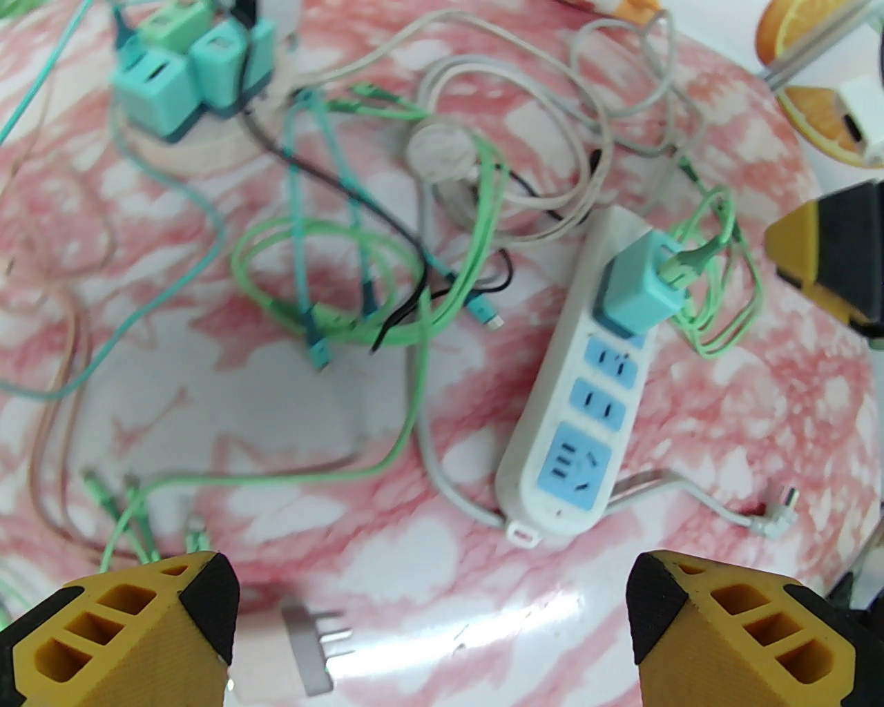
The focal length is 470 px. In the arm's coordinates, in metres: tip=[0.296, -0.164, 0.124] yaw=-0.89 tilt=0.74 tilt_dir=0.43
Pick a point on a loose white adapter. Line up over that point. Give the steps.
Loose white adapter: at (304, 643)
Spot straight below the gripper: (344, 515)
Gap right in the image ≈ -0.021 m
Gap up in the image ≈ -0.056 m
Image right, in the arm's axes = (cos(yaw), sin(yaw)) = (cos(-0.89), sin(-0.89)) = (0.629, -0.777)
Image up, in the arm's axes = (-sin(yaw), cos(yaw)) = (0.777, 0.629)
Move = gap right × image right + gap up × image up = -0.021 × (0.629, -0.777) + (-0.056) × (0.777, 0.629) = (-0.057, -0.019) m
Goal = tip + move = (0.296, -0.164) + (-0.057, -0.019) = (0.239, -0.183) m
Distance to move = √((-0.057)² + (-0.019)²) = 0.060 m
Lined up before moving (within 0.02 m)? 0.060 ≥ 0.02, so no
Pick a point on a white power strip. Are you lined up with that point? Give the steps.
White power strip: at (573, 429)
Spot straight below the gripper: (344, 515)
Gap right in the image ≈ 0.100 m
Gap up in the image ≈ 0.039 m
Image right, in the arm's axes = (cos(yaw), sin(yaw)) = (cos(-0.89), sin(-0.89)) = (0.629, -0.777)
Image up, in the arm's axes = (-sin(yaw), cos(yaw)) = (0.777, 0.629)
Move = gap right × image right + gap up × image up = 0.100 × (0.629, -0.777) + 0.039 × (0.777, 0.629) = (0.093, -0.053) m
Goal = tip + move = (0.296, -0.164) + (0.093, -0.053) = (0.389, -0.217) m
Distance to move = √(0.093² + (-0.053)²) = 0.107 m
Lined up (within 0.02 m)? 0.107 ≥ 0.02, so no
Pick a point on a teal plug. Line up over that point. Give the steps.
Teal plug: at (639, 297)
Spot straight below the gripper: (344, 515)
Gap right in the image ≈ 0.118 m
Gap up in the image ≈ 0.093 m
Image right, in the arm's axes = (cos(yaw), sin(yaw)) = (cos(-0.89), sin(-0.89)) = (0.629, -0.777)
Image up, in the arm's axes = (-sin(yaw), cos(yaw)) = (0.777, 0.629)
Move = gap right × image right + gap up × image up = 0.118 × (0.629, -0.777) + 0.093 × (0.777, 0.629) = (0.146, -0.033) m
Goal = tip + move = (0.296, -0.164) + (0.146, -0.033) = (0.442, -0.197) m
Distance to move = √(0.146² + (-0.033)²) = 0.150 m
Lined up before moving (within 0.02 m)? 0.150 ≥ 0.02, so no
